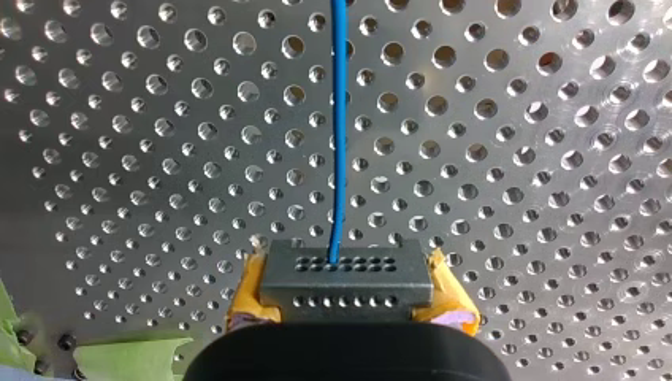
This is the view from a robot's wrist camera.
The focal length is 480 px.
measured distance the dark grey connector at pixel (346, 270) to point (455, 81): 113 mm
point (83, 354) distance to camera: 311 mm
viewer distance to the dark grey connector at pixel (346, 270): 113 mm
depth reading for point (116, 292): 286 mm
point (254, 184) camera distance: 231 mm
depth reading for point (455, 81): 193 mm
point (230, 80) camera distance: 203 mm
